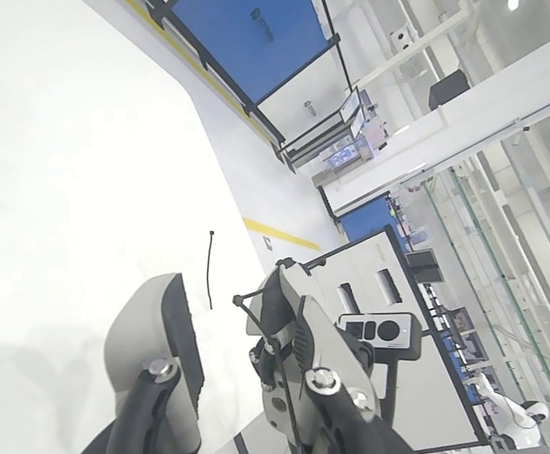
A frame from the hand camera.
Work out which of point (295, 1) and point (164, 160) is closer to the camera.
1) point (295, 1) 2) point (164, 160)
2
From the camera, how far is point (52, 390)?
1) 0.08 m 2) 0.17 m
2
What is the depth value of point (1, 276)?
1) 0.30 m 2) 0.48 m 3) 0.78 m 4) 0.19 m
4
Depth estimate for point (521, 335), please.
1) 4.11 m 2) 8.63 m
1
